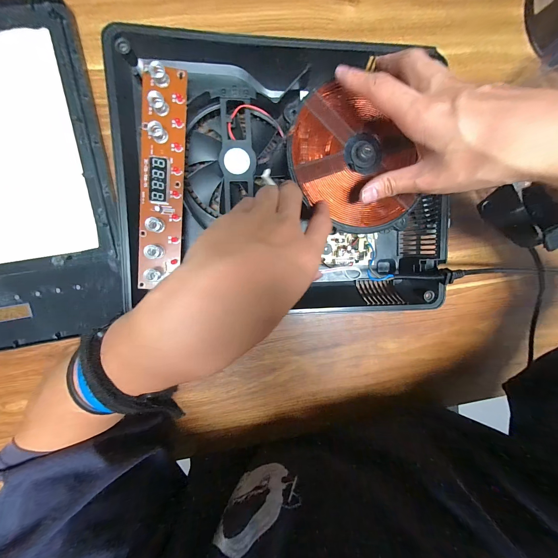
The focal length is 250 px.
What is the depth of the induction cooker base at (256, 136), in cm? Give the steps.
Edge pixels: (116, 198), (447, 200)
True span ≈ 35.8 cm
Span in pixels = √((447 − 116)² + (200 − 198)²) = 331 px
Depth = focal length × true span / span in pixels = 250 × 35.8 / 331 = 27.0 cm
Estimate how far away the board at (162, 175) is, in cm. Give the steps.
Edge pixels: (158, 63), (155, 286)
True span ≈ 21.2 cm
Span in pixels = √((158 − 155)² + (286 − 63)²) = 223 px
Depth = focal length × true span / span in pixels = 250 × 21.2 / 223 = 23.8 cm
